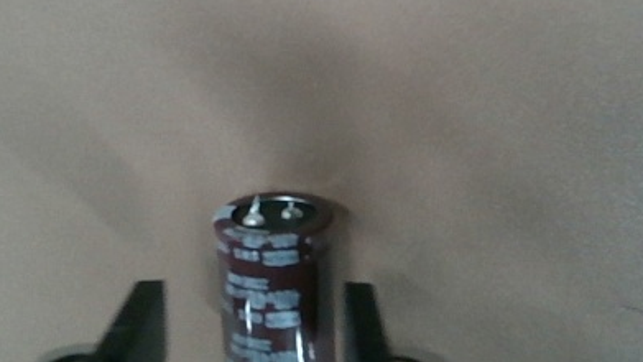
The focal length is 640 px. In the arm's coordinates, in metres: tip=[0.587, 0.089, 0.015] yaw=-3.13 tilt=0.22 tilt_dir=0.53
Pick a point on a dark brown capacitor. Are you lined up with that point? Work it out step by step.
Dark brown capacitor: pixel (278, 298)
Going straight down, the gripper lands at: (251, 338)
Gap right in the image: about 0.009 m
Gap up in the image: about 0.018 m
Image right, in the arm's axes = (cos(yaw), sin(yaw)) = (cos(-3.13), sin(-3.13)) = (-1.000, -0.012)
Image up, in the arm's axes = (-sin(yaw), cos(yaw)) = (0.012, -1.000)
Move = gap right * image right + gap up * image up = 0.009 * (-1.000, -0.012) + 0.018 * (0.012, -1.000) = (-0.009, -0.018) m
Target = tip + move = (0.587, 0.089) + (-0.009, -0.018) = (0.578, 0.071) m
Length of the move = sqrt((-0.009)^2 + (-0.018)^2) = 0.02012 m
Lined up (within 0.02 m)? 0.02012 >= 0.02, so no
